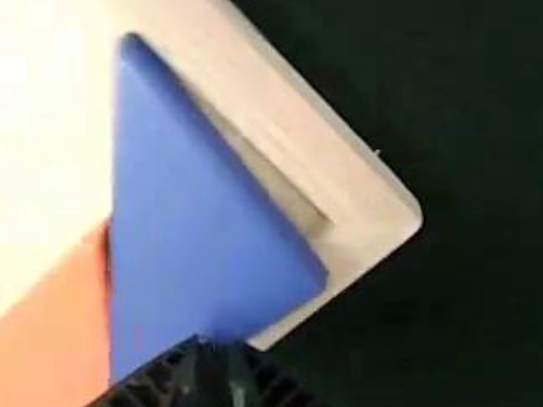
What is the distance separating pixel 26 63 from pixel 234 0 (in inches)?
1.34

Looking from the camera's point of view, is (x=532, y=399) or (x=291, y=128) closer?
(x=291, y=128)

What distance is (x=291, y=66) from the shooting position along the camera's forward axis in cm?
12.1

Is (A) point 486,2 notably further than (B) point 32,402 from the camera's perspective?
No

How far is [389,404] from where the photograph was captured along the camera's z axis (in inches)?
5.90

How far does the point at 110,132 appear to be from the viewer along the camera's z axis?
124 mm

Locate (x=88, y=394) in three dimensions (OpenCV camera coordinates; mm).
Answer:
(-35, 36, 143)

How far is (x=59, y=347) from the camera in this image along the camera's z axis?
139 millimetres

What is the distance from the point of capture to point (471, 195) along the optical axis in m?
0.130

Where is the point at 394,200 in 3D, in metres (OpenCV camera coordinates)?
(0.019, 0.000, 0.121)

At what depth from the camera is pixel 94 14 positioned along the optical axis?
11.6 centimetres

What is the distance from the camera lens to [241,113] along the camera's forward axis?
11.7cm

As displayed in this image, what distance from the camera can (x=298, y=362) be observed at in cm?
14.6

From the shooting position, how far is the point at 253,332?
0.429ft

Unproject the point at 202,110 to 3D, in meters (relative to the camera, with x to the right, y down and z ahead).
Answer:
(-0.011, -0.014, 0.118)

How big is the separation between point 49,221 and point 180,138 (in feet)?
0.106

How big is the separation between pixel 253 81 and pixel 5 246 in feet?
0.181

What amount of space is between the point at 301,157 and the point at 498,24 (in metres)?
0.035

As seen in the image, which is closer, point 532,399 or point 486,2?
point 486,2

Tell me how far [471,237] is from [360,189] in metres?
0.026

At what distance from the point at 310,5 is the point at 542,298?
0.219 feet
